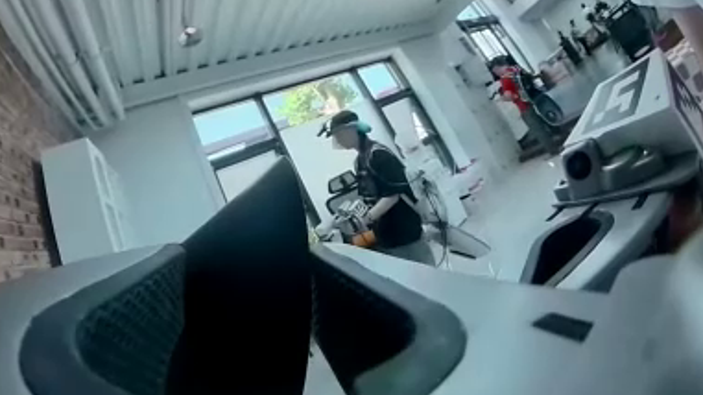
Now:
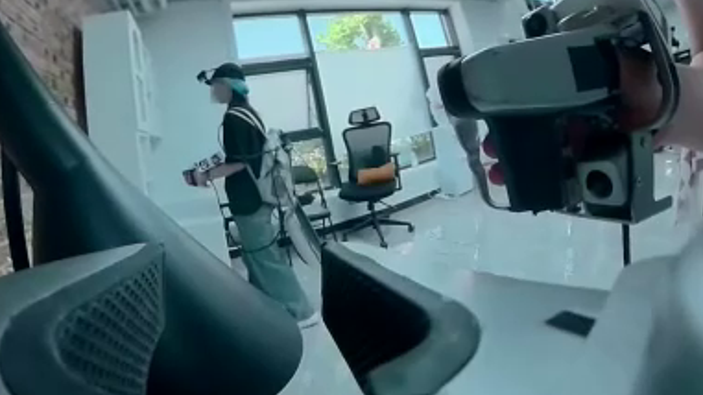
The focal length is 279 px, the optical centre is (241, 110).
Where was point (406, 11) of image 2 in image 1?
[354, 69]
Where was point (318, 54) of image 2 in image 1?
[281, 130]
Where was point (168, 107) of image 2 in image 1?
[144, 220]
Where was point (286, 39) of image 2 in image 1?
[248, 125]
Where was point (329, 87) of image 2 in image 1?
[300, 160]
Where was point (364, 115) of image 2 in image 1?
[342, 181]
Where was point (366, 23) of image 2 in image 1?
[319, 87]
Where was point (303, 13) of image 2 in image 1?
[259, 96]
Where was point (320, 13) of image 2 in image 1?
[274, 92]
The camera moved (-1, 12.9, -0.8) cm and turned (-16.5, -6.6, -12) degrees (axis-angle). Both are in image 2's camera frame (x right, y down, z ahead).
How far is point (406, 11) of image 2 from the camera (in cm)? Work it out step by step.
Match in image 1: (354, 69)
Lens distortion: too large to triangulate
Estimated depth ≈ 360.3 cm
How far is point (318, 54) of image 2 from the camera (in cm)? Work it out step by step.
Match in image 1: (281, 130)
Lens distortion: small
Without the rotation = (281, 130) rotated by (16.5, 6.6, 12) degrees = (319, 61)
Parallax in y = 61 - 54 = 7 px, too small to triangulate
Estimated depth ≈ 325.6 cm
